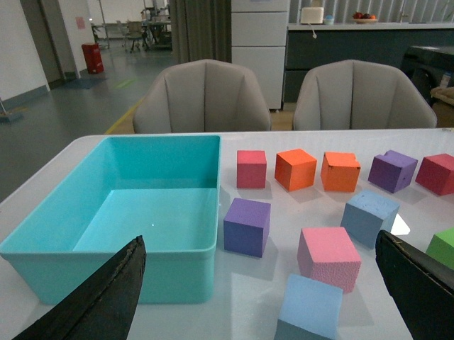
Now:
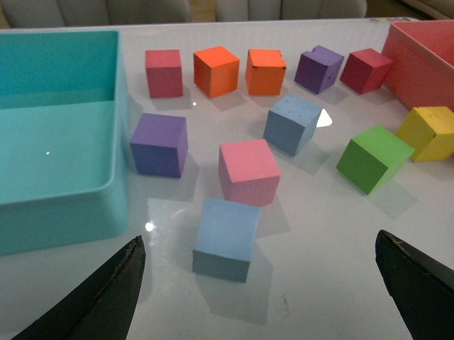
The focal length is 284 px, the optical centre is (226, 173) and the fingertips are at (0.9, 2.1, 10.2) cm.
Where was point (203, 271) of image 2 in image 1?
out of view
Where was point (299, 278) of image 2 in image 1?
out of view
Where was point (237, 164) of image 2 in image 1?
[318, 246]
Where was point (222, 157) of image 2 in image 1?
[303, 239]
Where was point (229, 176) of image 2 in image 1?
[311, 256]
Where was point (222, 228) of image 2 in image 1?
[306, 303]
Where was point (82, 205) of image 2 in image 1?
[182, 264]
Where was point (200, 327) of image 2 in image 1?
out of view
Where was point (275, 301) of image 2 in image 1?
out of view
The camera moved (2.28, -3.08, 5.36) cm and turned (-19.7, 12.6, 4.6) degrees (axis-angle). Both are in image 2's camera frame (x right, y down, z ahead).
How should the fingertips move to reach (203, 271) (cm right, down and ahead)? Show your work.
Match in image 1: out of view, so can't triangulate
Depth ≈ 29.5 cm
Right of the camera = (x - centre x) · depth / focal length = (203 - 226) · 29.5 / 284 = -2.4 cm
Down from the camera = (y - centre y) · depth / focal length = (271 - 173) · 29.5 / 284 = 10.2 cm
From the fingertips = (right, down, depth) - fingertips = (-2.4, 10.2, 29.5) - (0.9, 2.1, 10.2) = (-3.3, 8.1, 19.3) cm
Is that point where the fingertips would close? no
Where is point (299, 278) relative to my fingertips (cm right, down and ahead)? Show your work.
Match in image 1: out of view, so can't triangulate
Depth ≈ 30.9 cm
Right of the camera = (x - centre x) · depth / focal length = (299 - 226) · 30.9 / 284 = 7.9 cm
Down from the camera = (y - centre y) · depth / focal length = (278 - 173) · 30.9 / 284 = 11.4 cm
From the fingertips = (right, down, depth) - fingertips = (7.9, 11.4, 30.9) - (0.9, 2.1, 10.2) = (7.0, 9.3, 20.7) cm
Is that point where the fingertips would close? no
